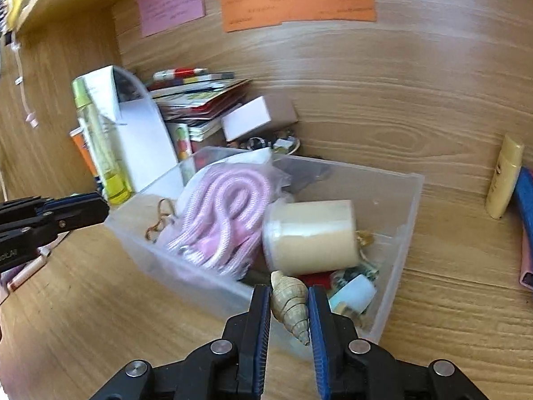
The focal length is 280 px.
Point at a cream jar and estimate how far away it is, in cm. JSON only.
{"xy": [313, 235], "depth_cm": 19.4}
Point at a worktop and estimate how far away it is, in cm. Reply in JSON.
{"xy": [470, 354], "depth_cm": 16.1}
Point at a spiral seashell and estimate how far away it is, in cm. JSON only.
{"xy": [290, 307], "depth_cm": 11.2}
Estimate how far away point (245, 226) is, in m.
0.222
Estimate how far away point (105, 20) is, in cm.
31.9
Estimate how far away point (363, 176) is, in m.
0.240
